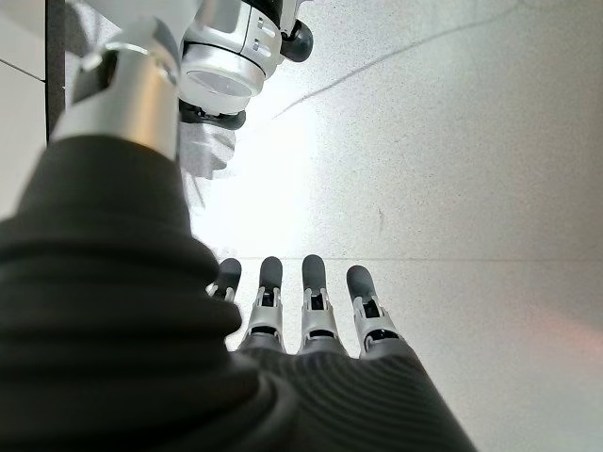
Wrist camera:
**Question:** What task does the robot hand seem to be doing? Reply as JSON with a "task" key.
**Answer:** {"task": "unclear, the hand is open with nothing visibly held"}

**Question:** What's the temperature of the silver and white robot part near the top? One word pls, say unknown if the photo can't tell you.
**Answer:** Unknown

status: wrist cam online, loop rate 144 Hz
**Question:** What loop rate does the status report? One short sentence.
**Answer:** The reported loop rate is 144 Hz.

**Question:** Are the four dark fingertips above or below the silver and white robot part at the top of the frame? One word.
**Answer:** Below

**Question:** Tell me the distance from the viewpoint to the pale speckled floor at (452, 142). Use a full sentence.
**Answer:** The z-distance from the camera to the pale speckled floor at (452, 142) is 0.662 m.

